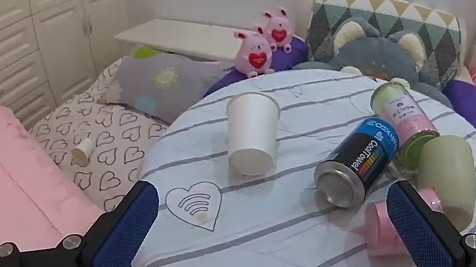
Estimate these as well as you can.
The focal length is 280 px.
If the wrist turned the camera toward the pink cup at (382, 238), would it be turning right or left? Right.
Towing the white paper cup at (253, 113) and the pink cup at (382, 238) away from the lens together, is the pink cup at (382, 238) the trailing one? Yes.
Is pulling the white paper cup at (253, 113) to the right in the photo a way to move it away from the pink cup at (382, 238)? No.
If y coordinates were measured upward from the bottom edge of the photo, which of the pink cup at (382, 238) or the white paper cup at (253, 113) would have the smaller y? The pink cup.
